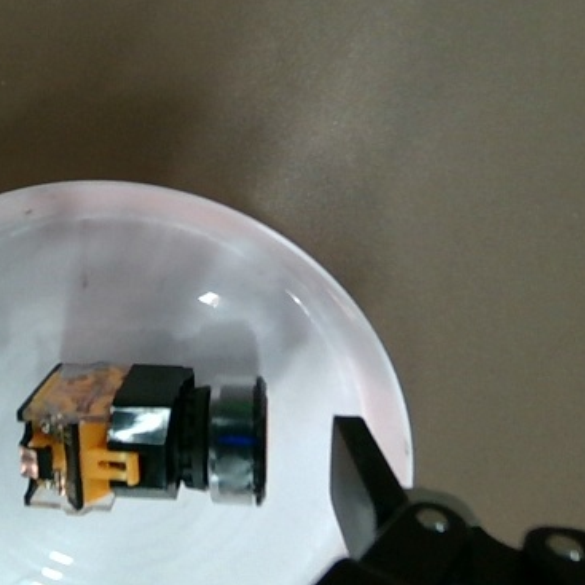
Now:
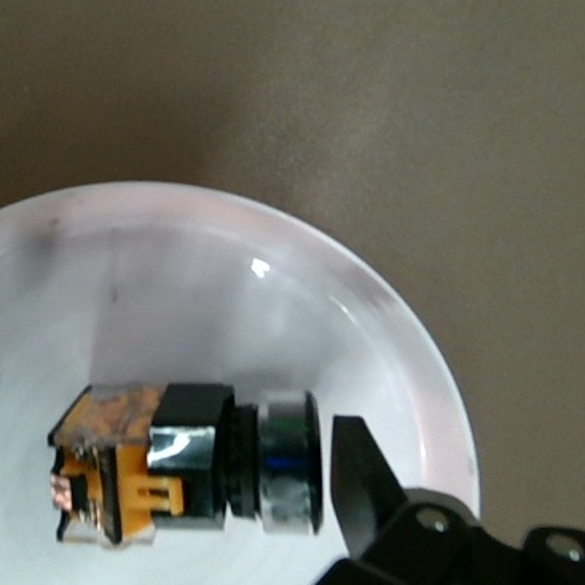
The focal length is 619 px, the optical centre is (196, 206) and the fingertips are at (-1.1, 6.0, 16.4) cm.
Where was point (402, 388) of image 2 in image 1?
[350, 375]
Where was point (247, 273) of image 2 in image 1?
[210, 266]
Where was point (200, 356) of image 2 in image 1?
[162, 339]
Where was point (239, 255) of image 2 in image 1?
[203, 249]
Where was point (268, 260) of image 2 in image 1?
[229, 255]
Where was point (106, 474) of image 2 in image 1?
[69, 447]
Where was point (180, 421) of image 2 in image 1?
[139, 402]
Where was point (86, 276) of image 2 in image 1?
[59, 263]
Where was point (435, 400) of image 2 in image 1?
[379, 388]
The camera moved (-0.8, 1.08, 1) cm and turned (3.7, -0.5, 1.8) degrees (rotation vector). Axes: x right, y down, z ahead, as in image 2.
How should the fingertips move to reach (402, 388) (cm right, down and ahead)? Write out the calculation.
Match in image 1: (350, 375)
Lens distortion: small
With the camera's turn undone = (350, 375) rotated by (-3.7, 0.5, -1.8) degrees = (365, 414)
Parallax in x = 365 - 402 = -37 px
Pixels from centre = 365 - 196 = 169 px
Depth = (focal length · move right - pixels from centre · move ahead) / parallax = (619 · (-0.8) - 169 · 1) / (-37) = (-495.2 - 169) / (-37) = -664.2 / (-37) = 18.0 cm
Right of the camera = (x - centre x) · depth / focal length = (402 - 196) · 18.0 / 619 = 6.0 cm
Down from the camera = (y - centre y) · depth / focal length = (388 - 206) · 18.0 / 619 = 5.3 cm
Offset = (right, down, depth) - fingertips = (6.0, 5.3, 18.0) - (-1.1, 6.0, 16.4) = (7.1, -0.7, 1.6) cm
If I closed now, would that point be between the fingertips? no
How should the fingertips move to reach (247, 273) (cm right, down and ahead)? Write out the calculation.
Match in image 1: (210, 266)
Lens distortion: small
With the camera's turn undone = (210, 266) rotated by (-3.7, 0.5, -1.8) degrees = (218, 306)
Parallax in y = 306 - 273 = 33 px
Pixels from centre = 306 - 206 = 100 px
Depth = (focal length · move down - pixels from centre · move ahead) / parallax = (619 · 1.08 - 100 · 1) / 33 = (668.52 - 100) / 33 = 568.52 / 33 = 17.2 cm
Right of the camera = (x - centre x) · depth / focal length = (247 - 196) · 17.2 / 619 = 1.4 cm
Down from the camera = (y - centre y) · depth / focal length = (273 - 206) · 17.2 / 619 = 1.9 cm
Offset = (right, down, depth) - fingertips = (1.4, 1.9, 17.2) - (-1.1, 6.0, 16.4) = (2.5, -4.1, 0.8) cm
If I closed now, would that point be between the fingertips? no
